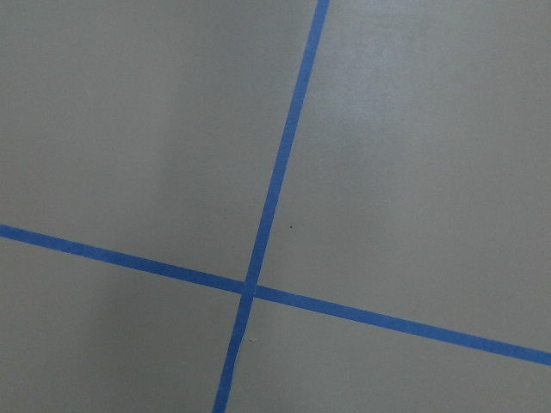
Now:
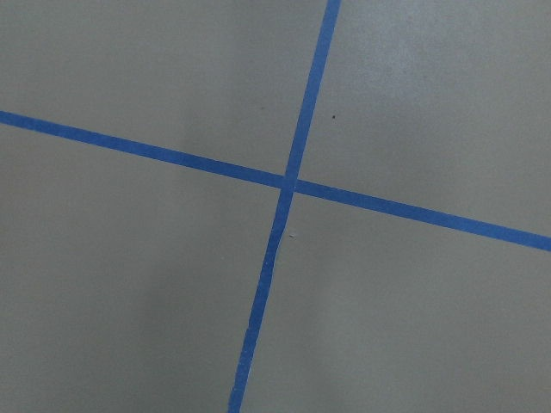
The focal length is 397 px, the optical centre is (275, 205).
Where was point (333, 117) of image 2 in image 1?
[291, 227]
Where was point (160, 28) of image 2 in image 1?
[126, 138]
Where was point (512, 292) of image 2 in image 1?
[453, 389]
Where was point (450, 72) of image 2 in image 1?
[395, 188]
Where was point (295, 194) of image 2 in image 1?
[255, 299]
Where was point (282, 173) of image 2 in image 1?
[243, 279]
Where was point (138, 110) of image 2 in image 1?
[101, 216]
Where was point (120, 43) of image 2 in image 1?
[85, 150]
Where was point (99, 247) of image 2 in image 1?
[57, 353]
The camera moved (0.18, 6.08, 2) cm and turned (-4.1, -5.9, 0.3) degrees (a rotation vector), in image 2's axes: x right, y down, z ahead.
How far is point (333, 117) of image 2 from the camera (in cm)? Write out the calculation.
Same point in image 1: (291, 227)
Lens distortion: small
With the camera's turn undone = (291, 227) rotated by (4.1, 5.9, -0.3) degrees = (332, 198)
Disparity in y = 198 − 117 = 81 px
Pixels from centre = 198 − 205 = -7 px
Depth = (focal length × move down − pixels from centre × move ahead) / disparity = (397 × 6.08 − (-7) × 2) / 81 = (2413.76 − (-14)) / 81 = 2427.76 / 81 = 30.0 cm
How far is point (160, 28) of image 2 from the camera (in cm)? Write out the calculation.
Same point in image 1: (126, 138)
Lens distortion: small
With the camera's turn undone = (126, 138) rotated by (4.1, 5.9, -0.3) degrees = (169, 112)
Disparity in y = 112 − 28 = 84 px
Pixels from centre = 112 − 205 = -93 px
Depth = (focal length × move down − pixels from centre × move ahead) / disparity = (397 × 6.08 − (-93) × 2) / 84 = (2413.76 − (-186)) / 84 = 2599.76 / 84 = 30.9 cm
